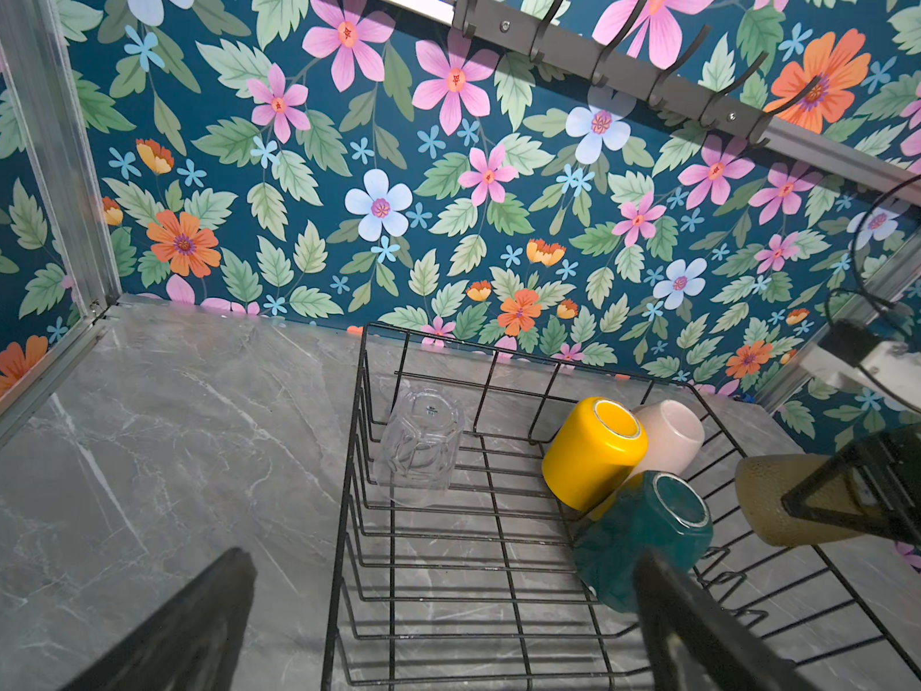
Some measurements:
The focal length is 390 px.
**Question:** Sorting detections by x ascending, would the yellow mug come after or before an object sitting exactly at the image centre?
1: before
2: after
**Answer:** 2: after

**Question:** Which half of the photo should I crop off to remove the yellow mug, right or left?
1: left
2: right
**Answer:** 2: right

